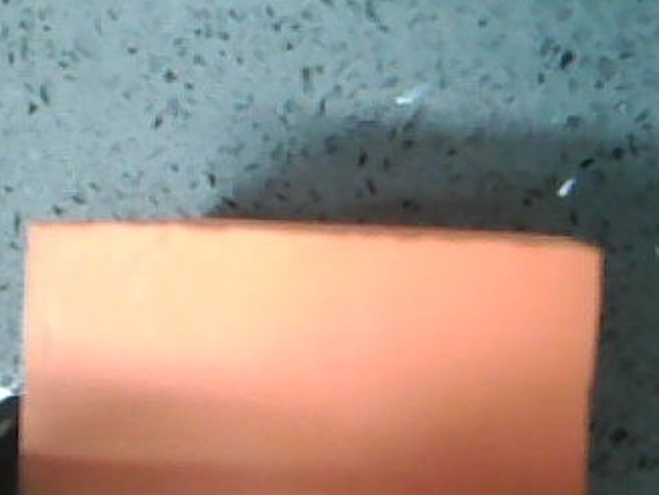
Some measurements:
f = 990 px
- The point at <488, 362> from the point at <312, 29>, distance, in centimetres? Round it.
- 8 cm
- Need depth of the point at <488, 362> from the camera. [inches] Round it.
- 4 in
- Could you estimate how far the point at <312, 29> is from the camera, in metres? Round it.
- 0.16 m
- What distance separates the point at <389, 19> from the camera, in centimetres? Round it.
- 16 cm
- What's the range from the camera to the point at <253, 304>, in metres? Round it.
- 0.09 m
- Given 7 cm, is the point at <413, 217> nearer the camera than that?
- no
